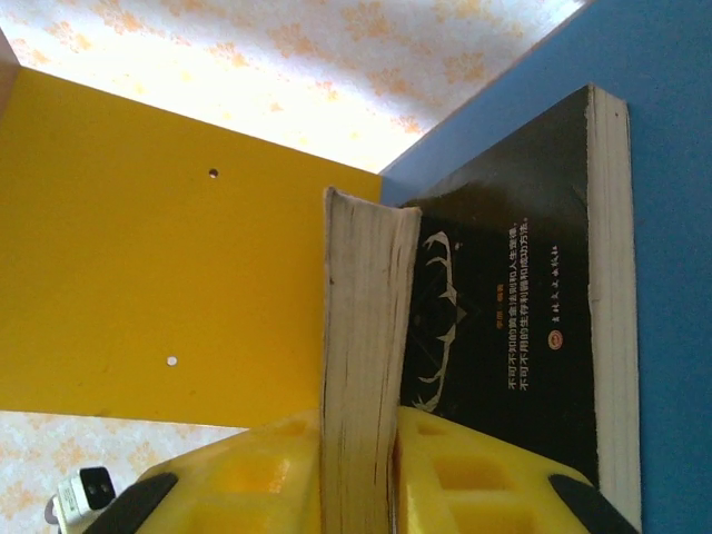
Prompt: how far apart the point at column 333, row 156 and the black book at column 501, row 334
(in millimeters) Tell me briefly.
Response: My estimate is 621 mm.

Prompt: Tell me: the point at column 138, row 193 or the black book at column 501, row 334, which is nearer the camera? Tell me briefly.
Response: the black book at column 501, row 334

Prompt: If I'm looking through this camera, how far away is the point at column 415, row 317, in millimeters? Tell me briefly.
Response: It's 229 mm away.

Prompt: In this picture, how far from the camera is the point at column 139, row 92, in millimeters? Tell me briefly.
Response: Approximately 629 mm.

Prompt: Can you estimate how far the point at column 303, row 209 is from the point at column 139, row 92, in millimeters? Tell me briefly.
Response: About 466 mm apart.

